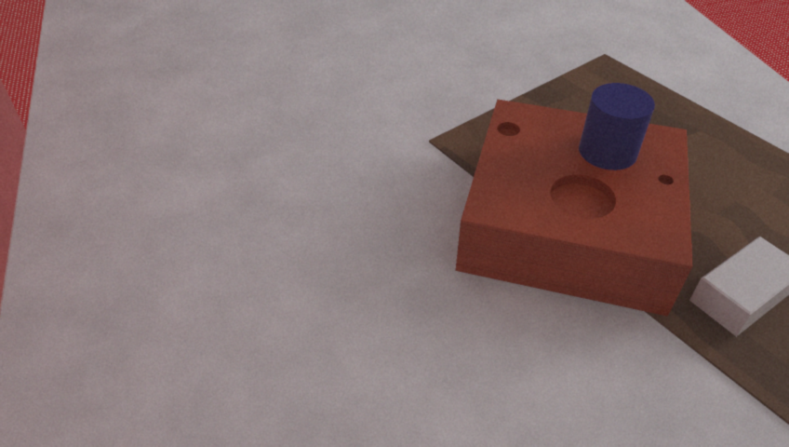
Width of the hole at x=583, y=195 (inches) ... 1.7
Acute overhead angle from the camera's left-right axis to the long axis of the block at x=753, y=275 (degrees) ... 35
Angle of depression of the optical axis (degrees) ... 46
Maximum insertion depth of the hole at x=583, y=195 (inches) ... 0.3
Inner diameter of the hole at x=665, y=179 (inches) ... 0.4
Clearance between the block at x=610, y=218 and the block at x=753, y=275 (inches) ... 0.5
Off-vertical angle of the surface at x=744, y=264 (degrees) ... 90
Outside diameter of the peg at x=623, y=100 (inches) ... 1.6
